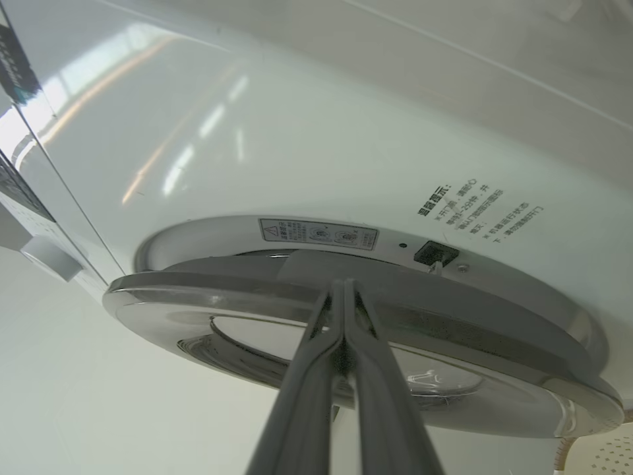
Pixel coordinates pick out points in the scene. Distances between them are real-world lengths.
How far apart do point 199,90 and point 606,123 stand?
0.15 metres

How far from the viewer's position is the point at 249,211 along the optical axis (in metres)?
0.17

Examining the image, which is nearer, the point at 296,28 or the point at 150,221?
the point at 296,28

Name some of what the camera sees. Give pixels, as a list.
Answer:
- door (493, 355)

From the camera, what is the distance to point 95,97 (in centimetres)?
14.5

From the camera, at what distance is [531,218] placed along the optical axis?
13.1 cm

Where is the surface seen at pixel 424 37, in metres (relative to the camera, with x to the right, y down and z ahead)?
(0.038, -0.071, 0.117)

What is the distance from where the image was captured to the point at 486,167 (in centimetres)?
11.9

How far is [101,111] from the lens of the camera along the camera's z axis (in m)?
0.15

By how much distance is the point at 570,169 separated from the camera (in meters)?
0.11

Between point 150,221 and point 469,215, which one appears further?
point 150,221

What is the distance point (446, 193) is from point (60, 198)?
0.822 feet

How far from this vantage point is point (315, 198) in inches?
6.19

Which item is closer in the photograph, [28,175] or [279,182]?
[279,182]

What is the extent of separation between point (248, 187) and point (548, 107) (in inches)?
5.06

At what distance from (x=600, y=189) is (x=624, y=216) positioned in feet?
0.06

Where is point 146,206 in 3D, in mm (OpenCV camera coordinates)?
(-103, -19, 204)

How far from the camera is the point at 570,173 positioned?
0.11 meters
